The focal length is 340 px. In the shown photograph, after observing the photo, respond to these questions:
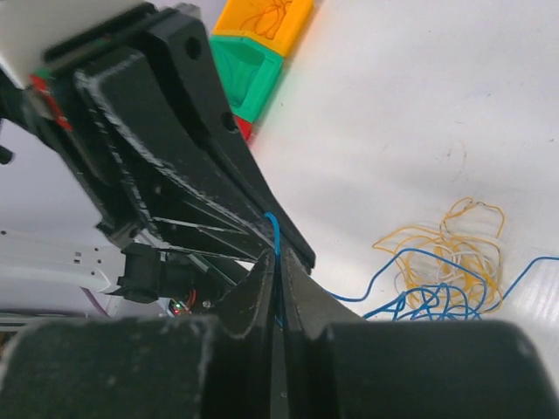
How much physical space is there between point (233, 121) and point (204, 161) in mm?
21

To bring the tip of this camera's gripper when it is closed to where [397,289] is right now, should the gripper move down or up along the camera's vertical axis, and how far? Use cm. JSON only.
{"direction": "down", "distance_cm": 6.2}

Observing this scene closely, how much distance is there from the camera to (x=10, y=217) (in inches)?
26.59

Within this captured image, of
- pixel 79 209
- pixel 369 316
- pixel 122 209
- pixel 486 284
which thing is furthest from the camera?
pixel 79 209

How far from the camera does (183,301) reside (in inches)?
23.33

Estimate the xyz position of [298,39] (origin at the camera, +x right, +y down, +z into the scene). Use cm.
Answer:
(3.1, -30.7, 58.7)

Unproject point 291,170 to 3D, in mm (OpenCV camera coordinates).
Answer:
(16, -69, 518)

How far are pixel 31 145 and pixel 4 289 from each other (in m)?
0.308

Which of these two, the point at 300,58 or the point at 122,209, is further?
the point at 300,58

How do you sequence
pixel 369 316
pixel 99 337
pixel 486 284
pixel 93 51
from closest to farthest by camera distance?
pixel 99 337 → pixel 93 51 → pixel 486 284 → pixel 369 316

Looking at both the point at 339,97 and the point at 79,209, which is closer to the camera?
the point at 339,97

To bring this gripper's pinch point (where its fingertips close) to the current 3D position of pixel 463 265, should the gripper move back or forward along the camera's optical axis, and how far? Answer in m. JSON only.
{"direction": "forward", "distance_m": 0.178}

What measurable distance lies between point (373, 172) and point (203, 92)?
33.3 centimetres

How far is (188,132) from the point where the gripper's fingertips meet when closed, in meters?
0.063

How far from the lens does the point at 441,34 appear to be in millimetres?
405

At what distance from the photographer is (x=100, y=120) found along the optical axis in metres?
0.113

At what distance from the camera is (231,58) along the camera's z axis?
673 millimetres

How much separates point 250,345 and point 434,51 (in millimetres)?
464

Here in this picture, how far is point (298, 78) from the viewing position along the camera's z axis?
562 mm

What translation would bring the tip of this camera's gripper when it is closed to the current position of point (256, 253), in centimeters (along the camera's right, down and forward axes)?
(-1.1, 0.2, 2.3)

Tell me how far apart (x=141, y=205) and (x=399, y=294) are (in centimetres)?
29.7

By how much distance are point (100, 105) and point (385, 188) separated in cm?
35.1

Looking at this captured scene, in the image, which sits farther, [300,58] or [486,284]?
[300,58]

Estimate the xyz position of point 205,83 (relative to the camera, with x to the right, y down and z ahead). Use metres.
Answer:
(-0.027, -0.048, 0.122)

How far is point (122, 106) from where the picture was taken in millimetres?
105

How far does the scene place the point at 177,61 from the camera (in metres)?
0.111

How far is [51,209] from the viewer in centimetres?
72.1
